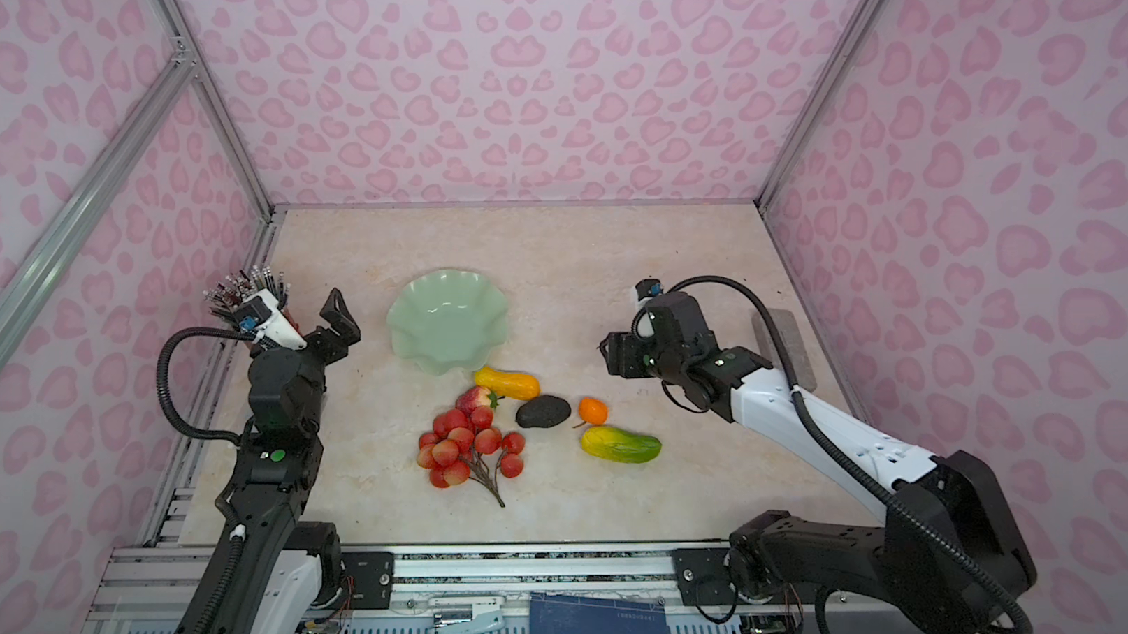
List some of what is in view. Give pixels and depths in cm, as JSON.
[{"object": "aluminium diagonal frame bar", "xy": [174, 75], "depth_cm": 89.3}]
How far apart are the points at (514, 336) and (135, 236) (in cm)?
67.1
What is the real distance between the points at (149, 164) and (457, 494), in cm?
74.0
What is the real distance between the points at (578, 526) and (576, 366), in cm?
26.2
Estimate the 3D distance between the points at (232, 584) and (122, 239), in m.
0.581
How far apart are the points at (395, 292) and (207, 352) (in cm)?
39.1
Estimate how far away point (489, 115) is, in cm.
109.1
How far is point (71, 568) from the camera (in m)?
0.702
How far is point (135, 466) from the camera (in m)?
0.838
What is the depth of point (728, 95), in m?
1.060
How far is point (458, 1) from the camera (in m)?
0.921
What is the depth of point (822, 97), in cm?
102.4
